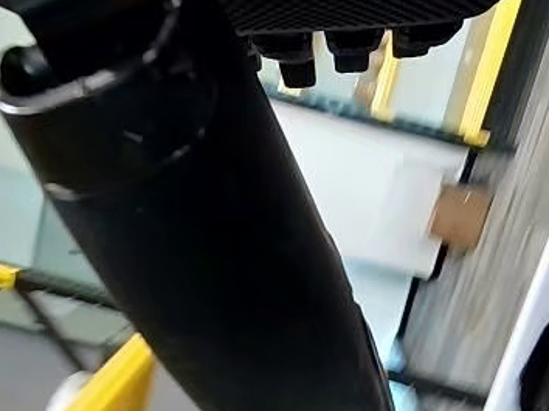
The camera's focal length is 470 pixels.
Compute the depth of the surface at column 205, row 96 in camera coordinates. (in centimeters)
5.0 cm
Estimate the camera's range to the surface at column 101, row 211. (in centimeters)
5.4 cm
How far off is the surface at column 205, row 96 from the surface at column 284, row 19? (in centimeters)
3.0 cm
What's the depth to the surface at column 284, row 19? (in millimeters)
73 mm
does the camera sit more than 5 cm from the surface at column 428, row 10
yes
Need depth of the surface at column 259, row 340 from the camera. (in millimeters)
62 mm
